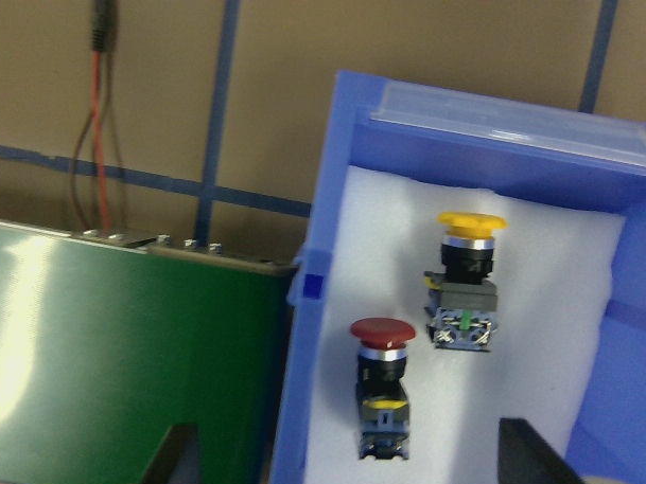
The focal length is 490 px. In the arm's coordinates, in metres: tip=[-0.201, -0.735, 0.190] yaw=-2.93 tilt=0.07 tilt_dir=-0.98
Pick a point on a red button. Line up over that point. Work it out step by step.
Red button: pixel (378, 333)
Spot straight below the gripper: (335, 334)
Error right in the picture ≈ 0.024 m
Error up in the picture ≈ 0.008 m
Picture right, in the arm's axes = (cos(yaw), sin(yaw)) = (cos(-2.93), sin(-2.93)) = (-0.978, -0.210)
Picture up, in the arm's axes = (-sin(yaw), cos(yaw)) = (0.210, -0.978)
Move = error right × picture right + error up × picture up = 0.024 × (-0.978, -0.210) + 0.008 × (0.210, -0.978) = (-0.022, -0.013) m
Target = tip + move = (-0.201, -0.735) + (-0.022, -0.013) = (-0.223, -0.748) m
Distance to move = √((-0.022)² + (-0.013)²) = 0.026 m
Lined up to begin with (within 0.02 m)? 0.026 ≥ 0.02, so no
